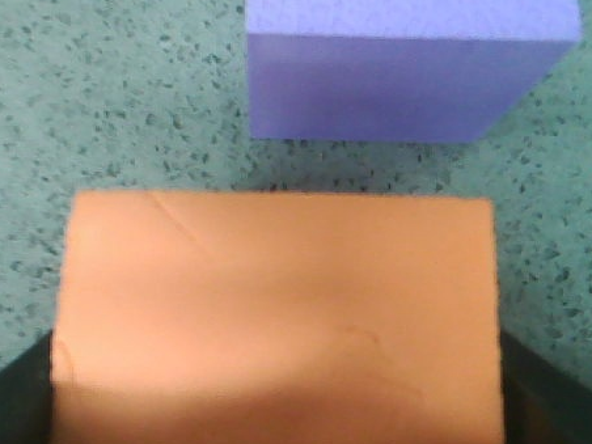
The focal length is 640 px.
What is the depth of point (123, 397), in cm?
8.7
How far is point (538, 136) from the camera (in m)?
0.17
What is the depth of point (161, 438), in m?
0.09
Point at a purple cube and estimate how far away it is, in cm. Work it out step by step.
Pixel: (398, 28)
Edge pixels: (248, 29), (580, 29)
Size in the image = 580 - 248 = 332 px
True size: about 5.9 cm
Distance = focal length * true size / size in the image = 640 * 5.9 / 332 = 11.4 cm
